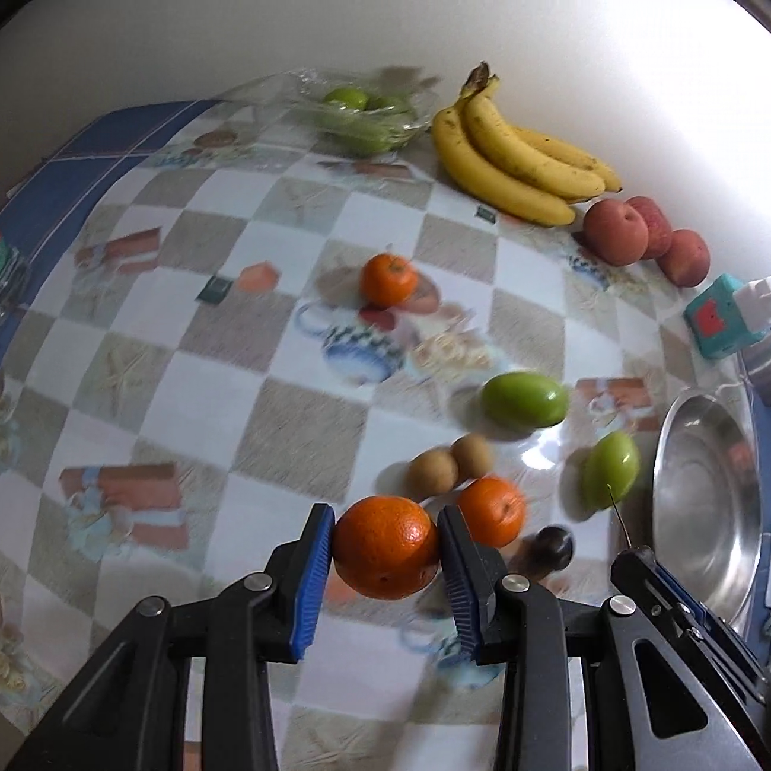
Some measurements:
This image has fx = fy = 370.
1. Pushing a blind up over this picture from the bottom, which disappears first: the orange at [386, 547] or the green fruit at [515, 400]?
the orange
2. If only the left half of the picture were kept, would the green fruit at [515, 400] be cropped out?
yes
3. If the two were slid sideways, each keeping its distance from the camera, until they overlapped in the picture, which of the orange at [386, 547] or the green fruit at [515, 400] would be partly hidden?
the green fruit
